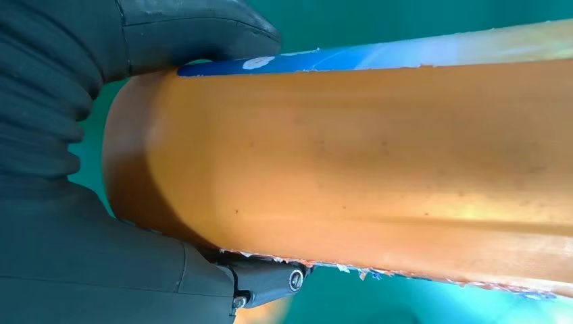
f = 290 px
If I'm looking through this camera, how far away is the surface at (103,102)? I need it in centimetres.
I'd say 18.2 cm.

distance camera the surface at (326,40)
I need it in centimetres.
Approximately 22.0 cm.

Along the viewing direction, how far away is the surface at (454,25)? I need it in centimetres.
Somewhere near 24.1 cm.

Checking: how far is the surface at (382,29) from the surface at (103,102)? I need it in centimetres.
Somewhere around 20.7 cm.

